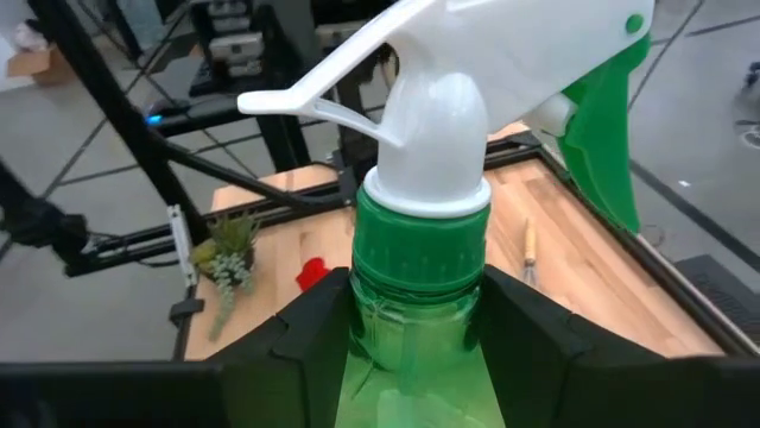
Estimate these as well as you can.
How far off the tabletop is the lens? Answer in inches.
It's 20.2 inches up.
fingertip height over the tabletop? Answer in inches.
The tips are 16.7 inches up.
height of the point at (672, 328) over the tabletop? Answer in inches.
Its height is 0.0 inches.
